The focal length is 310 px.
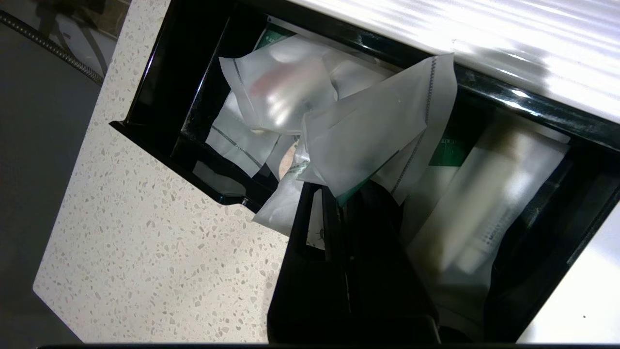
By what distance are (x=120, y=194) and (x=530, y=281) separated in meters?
0.266

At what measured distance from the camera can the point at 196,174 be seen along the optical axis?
0.541 feet

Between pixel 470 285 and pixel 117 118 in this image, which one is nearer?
pixel 470 285

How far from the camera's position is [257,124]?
15.6 cm

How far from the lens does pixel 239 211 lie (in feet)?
0.674

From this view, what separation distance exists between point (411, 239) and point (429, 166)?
0.032 metres

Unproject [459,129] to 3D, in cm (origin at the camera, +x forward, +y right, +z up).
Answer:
(12.8, 6.1, 1.8)

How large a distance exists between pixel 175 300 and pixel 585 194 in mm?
242

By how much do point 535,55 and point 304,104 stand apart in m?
0.090

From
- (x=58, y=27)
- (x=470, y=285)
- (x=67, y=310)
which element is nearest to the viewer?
(x=470, y=285)

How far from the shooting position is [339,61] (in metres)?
0.144

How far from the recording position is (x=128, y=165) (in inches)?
9.48

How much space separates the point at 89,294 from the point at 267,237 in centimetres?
17.8

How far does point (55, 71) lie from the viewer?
2.145 ft

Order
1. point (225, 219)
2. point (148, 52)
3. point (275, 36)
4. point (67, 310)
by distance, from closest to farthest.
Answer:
point (275, 36) → point (225, 219) → point (148, 52) → point (67, 310)

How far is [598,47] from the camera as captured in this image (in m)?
0.086

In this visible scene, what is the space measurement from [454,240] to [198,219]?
16.4 cm

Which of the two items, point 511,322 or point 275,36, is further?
point 275,36

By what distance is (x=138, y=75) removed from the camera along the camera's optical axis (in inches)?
9.38

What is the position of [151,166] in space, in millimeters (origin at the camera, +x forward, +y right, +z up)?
(233, -119, 5)

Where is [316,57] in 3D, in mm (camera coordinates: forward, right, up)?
(144, 3, 54)

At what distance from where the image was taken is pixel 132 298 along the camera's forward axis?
0.783ft

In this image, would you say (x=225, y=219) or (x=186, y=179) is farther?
(x=225, y=219)
